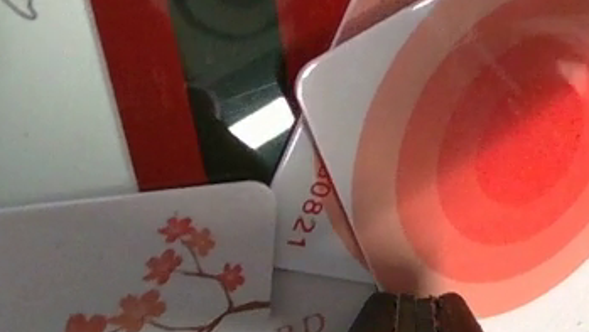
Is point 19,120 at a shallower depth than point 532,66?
yes
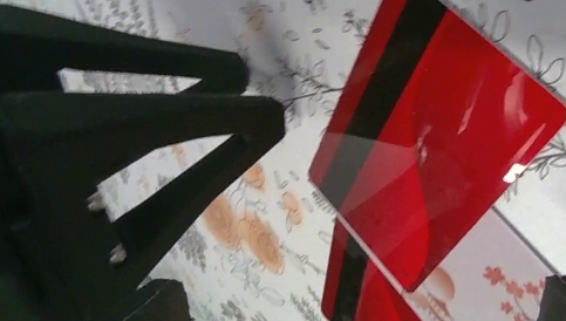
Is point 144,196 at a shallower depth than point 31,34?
no
